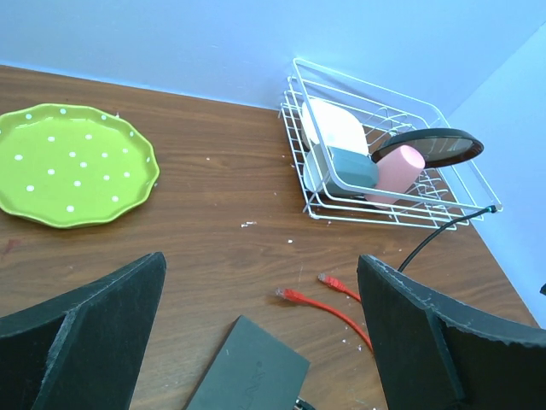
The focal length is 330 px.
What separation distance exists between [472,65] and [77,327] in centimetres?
92.0

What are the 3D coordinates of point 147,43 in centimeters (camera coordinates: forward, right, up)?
(51.0, -20.4, 25.3)

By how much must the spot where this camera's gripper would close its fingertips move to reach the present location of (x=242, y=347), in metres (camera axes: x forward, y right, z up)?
(0.214, -0.031, -0.128)

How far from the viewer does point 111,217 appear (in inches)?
15.45

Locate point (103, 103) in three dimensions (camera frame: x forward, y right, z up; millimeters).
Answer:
(508, -270, 160)

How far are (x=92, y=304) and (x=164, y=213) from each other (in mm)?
370

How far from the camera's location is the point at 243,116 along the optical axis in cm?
63.9

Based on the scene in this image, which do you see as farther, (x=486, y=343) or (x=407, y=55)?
(x=407, y=55)

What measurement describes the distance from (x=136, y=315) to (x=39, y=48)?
52.8 centimetres

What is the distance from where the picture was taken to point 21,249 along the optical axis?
34.6 centimetres

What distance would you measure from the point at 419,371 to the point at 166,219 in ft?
1.315

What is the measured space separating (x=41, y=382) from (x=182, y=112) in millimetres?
551

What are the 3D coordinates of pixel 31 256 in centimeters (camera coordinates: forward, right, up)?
(34.6, -26.0, -5.1)

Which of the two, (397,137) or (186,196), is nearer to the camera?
(186,196)

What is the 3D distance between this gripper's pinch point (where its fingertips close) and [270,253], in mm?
336

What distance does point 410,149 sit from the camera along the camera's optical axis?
57.2 centimetres

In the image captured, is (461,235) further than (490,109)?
No

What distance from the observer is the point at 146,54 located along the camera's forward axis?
524mm

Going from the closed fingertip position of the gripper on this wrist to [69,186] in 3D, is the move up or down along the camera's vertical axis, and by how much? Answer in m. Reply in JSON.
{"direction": "up", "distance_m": 0.050}

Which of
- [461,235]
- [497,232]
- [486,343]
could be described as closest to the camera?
[486,343]

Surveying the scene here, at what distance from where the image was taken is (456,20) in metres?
0.646

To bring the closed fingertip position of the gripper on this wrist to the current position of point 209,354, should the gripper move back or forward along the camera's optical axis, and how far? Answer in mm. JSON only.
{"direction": "forward", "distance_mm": 219}

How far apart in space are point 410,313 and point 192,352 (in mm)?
325

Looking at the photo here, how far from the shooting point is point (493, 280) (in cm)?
68.9

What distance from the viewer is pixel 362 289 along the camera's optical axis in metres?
0.141

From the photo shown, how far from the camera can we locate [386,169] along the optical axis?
0.576m

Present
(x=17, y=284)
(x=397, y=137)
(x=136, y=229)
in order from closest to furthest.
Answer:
1. (x=17, y=284)
2. (x=136, y=229)
3. (x=397, y=137)
